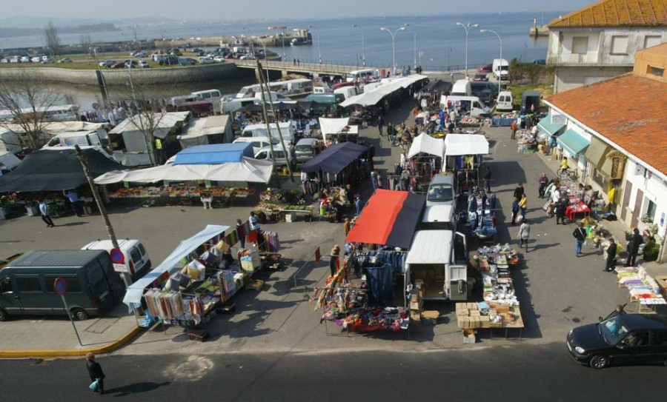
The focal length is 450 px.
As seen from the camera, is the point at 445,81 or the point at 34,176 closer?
the point at 34,176

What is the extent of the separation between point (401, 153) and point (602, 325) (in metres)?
17.0

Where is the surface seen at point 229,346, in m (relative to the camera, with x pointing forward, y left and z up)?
(11.73, 2.73, -3.81)

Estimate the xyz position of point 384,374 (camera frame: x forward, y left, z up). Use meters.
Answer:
(10.15, -1.15, -3.96)

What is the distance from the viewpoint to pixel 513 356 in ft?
34.3

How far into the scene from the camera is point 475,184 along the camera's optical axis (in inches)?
818

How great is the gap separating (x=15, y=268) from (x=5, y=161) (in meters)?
19.0

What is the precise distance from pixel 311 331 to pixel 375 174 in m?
10.8

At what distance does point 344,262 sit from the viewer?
13.9 meters

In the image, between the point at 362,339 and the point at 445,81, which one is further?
the point at 445,81

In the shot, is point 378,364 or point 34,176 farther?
point 34,176

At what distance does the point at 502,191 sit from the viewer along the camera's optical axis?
20.8m

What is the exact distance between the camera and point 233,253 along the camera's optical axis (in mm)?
16812

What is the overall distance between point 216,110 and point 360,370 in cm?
3343

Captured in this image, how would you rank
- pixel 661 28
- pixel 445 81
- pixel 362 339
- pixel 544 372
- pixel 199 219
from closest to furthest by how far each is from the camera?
pixel 544 372 → pixel 362 339 → pixel 199 219 → pixel 661 28 → pixel 445 81

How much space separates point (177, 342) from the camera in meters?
12.1

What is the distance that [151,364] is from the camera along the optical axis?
443 inches

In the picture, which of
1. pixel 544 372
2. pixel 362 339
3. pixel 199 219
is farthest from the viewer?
pixel 199 219

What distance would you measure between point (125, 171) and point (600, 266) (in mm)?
21336

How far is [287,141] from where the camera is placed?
2723cm

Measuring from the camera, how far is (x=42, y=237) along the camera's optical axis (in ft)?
64.5

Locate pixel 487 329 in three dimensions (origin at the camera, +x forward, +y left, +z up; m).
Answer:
(11.47, -3.95, -3.31)

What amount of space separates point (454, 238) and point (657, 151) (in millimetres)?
6987
